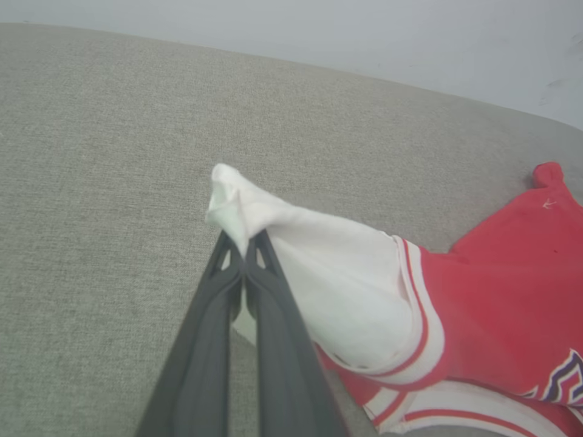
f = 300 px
**Check whether the point at <136, 335> lies at a greater depth than the point at <90, 45>. Answer yes or no.**
no

**Distance between the point at <46, 215> and the point at <476, 155> please
I need it in cm.**
41.4 cm

**distance the point at <90, 45> and the point at <136, 335>
I need it in cm.**
35.2 cm

**ok so the point at <476, 155> and the point at <357, 161>, which one is further away from the camera in this shot**
the point at <476, 155>

